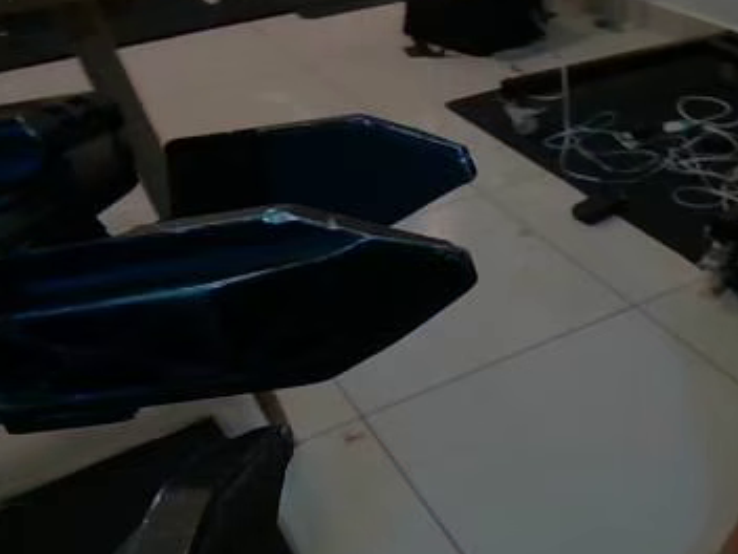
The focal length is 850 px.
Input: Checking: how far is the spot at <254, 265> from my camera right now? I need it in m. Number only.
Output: 0.118
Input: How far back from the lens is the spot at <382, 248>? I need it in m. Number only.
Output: 0.118
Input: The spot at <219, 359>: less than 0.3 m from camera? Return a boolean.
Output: true
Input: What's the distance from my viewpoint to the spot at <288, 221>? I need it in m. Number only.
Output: 0.121
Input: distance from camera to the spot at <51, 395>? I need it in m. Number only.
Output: 0.128
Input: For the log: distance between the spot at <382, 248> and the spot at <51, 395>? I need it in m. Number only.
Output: 0.053
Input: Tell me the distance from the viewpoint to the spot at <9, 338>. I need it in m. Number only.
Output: 0.123
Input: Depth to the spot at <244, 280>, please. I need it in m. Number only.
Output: 0.117
